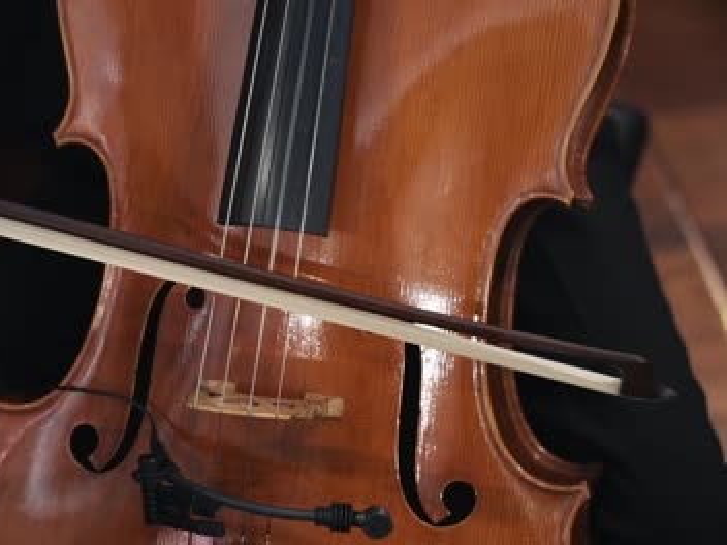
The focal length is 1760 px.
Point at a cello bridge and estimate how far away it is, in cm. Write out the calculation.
Location: (263, 405)
Endpoints: (188, 399), (343, 411)
Apparent span = √((343 − 188)² + (411 − 399)²) = 155 px
True span ≈ 8.8 cm
Distance = focal length × true span ÷ apparent span = 1760 × 8.8 ÷ 155 = 99.9 cm
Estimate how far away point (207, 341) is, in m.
1.026
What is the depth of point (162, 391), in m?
1.021
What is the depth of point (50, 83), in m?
1.302
